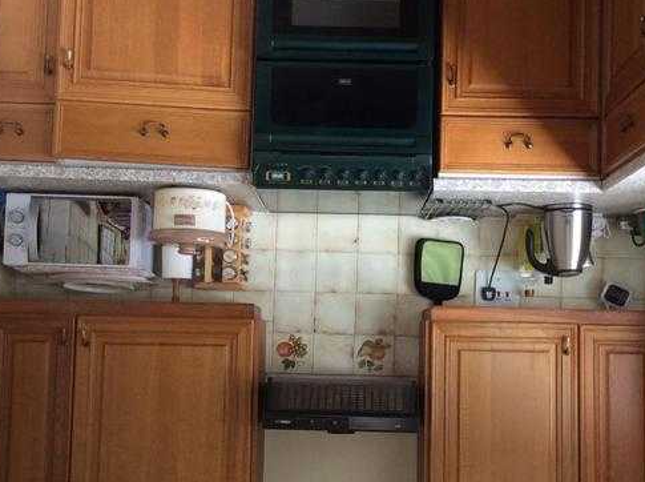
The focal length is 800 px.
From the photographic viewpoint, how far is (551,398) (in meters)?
2.34

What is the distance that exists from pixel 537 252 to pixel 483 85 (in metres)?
0.67

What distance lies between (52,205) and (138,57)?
568 millimetres

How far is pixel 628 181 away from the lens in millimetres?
2166

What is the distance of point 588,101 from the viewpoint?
227 centimetres

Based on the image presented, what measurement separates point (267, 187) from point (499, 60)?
75cm

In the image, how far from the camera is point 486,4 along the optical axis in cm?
230

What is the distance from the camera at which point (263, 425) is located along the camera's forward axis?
2328mm

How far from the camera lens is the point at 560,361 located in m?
2.35

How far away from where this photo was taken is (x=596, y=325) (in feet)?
7.76

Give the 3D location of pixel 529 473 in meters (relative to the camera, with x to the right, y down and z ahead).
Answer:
(0.61, 0.68, 2.30)

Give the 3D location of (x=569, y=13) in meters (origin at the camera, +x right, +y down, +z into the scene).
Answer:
(0.70, -0.64, 2.30)

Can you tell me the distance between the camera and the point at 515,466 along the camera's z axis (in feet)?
7.54

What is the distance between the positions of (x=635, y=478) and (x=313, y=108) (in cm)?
143

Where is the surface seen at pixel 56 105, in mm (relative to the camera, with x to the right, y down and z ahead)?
(-740, -374, 2277)

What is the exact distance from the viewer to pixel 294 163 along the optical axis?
2.27 m

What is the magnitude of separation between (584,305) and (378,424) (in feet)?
2.97

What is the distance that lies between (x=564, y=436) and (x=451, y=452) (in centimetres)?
34
